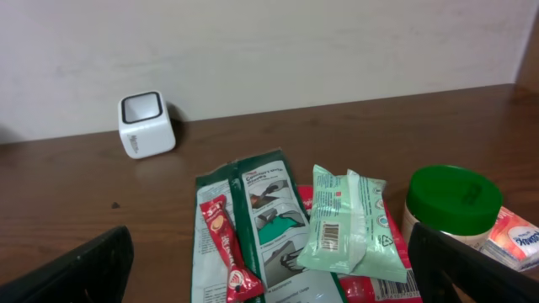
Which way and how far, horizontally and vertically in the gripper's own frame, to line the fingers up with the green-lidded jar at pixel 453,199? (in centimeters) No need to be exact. Shift 15 cm to the right and 6 cm down.
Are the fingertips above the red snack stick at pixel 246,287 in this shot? Yes.
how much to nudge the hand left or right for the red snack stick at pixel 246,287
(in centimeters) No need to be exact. Probably 2 cm to the left.
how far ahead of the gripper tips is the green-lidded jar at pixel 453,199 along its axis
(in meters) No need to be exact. About 0.11 m, forward only.
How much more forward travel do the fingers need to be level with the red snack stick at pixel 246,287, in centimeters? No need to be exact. 9 cm along the approach axis.
